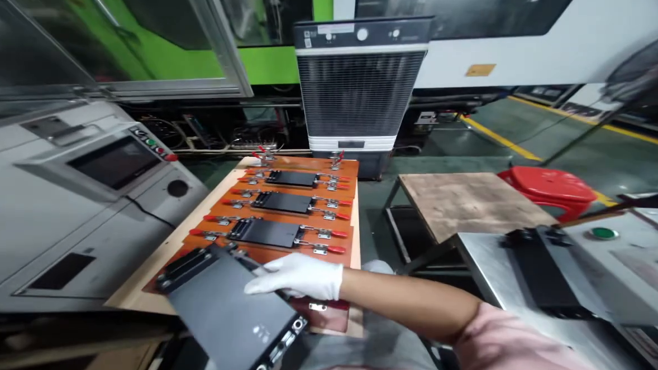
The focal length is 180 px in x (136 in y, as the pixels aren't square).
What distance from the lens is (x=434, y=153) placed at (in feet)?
6.28

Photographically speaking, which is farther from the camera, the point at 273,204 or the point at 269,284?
the point at 273,204

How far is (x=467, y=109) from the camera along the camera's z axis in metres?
1.45

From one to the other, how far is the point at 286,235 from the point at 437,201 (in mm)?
666

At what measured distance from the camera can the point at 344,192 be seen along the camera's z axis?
2.247ft

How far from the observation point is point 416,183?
88.0 centimetres

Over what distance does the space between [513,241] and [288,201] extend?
0.63m

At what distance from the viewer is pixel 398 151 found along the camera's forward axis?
1846 millimetres

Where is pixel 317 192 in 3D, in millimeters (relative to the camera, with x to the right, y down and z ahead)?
(-45, 38, 686)

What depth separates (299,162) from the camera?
2.847 ft

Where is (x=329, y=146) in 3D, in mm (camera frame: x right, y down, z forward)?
(6, -351, 1216)

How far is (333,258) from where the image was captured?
49.1 cm

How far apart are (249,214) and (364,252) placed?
0.84 metres

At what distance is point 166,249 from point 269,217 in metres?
0.33

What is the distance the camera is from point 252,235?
19.79 inches

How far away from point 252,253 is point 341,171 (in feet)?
1.72

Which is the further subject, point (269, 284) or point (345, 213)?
point (345, 213)

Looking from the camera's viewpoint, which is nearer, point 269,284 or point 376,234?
point 269,284

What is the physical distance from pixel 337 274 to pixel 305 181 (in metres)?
0.50

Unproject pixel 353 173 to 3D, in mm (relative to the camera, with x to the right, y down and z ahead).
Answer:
(107, -72, 789)

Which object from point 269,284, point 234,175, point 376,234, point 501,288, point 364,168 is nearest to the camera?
point 269,284

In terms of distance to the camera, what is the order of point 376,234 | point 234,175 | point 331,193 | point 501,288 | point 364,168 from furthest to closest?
point 364,168 → point 376,234 → point 234,175 → point 331,193 → point 501,288

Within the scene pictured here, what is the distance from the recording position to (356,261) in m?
0.49
